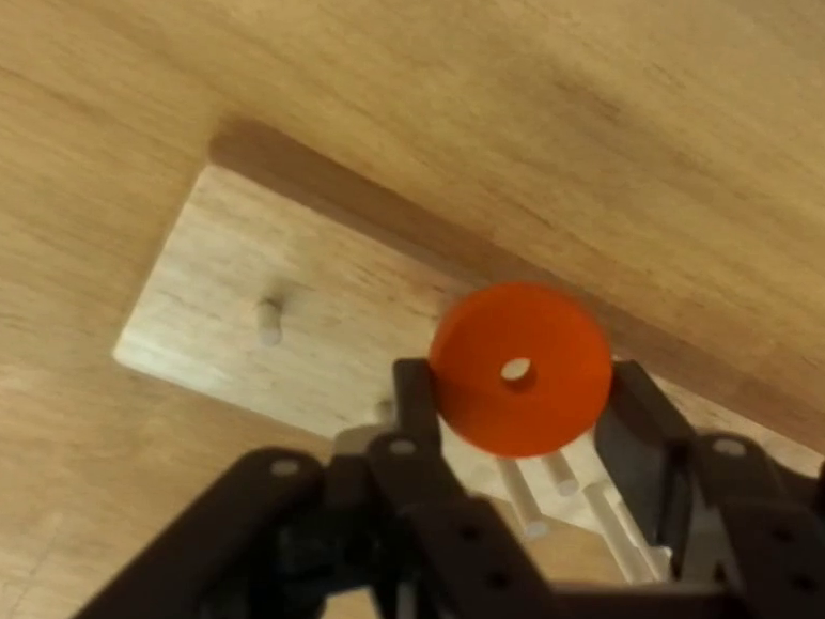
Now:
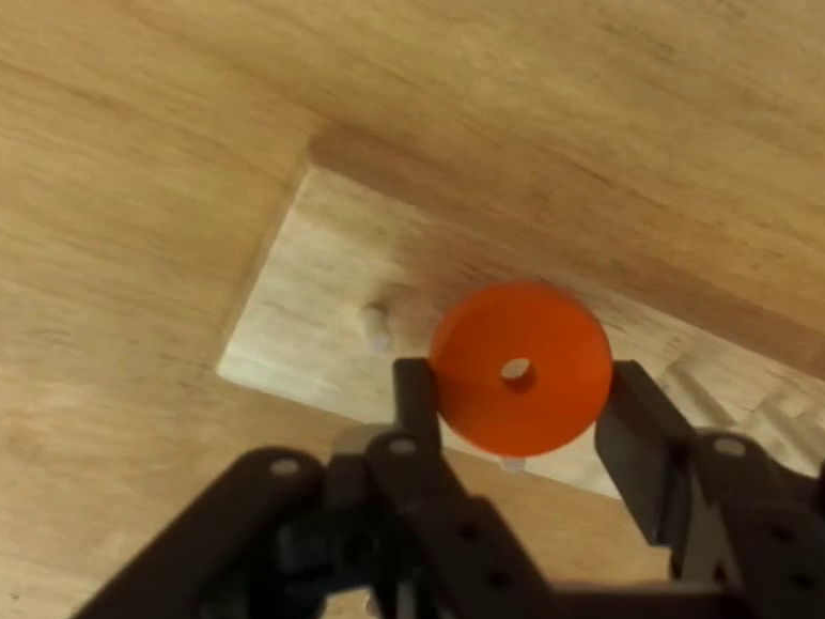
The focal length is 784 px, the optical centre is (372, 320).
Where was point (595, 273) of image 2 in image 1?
hidden
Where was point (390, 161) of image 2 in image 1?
[348, 187]
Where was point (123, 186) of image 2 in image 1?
[92, 186]
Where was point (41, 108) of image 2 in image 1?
[19, 106]
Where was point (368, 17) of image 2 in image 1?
[338, 53]
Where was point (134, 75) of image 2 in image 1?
[112, 84]
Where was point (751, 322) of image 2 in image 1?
[671, 364]
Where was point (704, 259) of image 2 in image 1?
[632, 303]
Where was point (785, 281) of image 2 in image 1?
[705, 330]
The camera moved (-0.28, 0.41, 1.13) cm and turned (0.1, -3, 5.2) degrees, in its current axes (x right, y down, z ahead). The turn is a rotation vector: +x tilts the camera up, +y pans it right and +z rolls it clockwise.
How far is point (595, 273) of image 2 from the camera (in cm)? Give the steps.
Match in image 1: hidden, so can't triangulate
Estimated depth ≈ 19.4 cm
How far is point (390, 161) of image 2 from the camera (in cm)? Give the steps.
Match in image 1: (348, 187)
Lens distortion: small
With the camera's turn undone = (348, 187) rotated by (-0.1, 3, -5.2) degrees = (377, 189)
Shift in y = 189 − 161 = 28 px
Pixels from centre = 189 − 320 = -131 px
Depth = (focal length × move down − pixels from centre × move ahead) ÷ shift = (784 × 0.41 − (-131) × 1.13) ÷ 28 = (321.44 − (-148.03)) ÷ 28 = 469.47 ÷ 28 = 16.8 cm
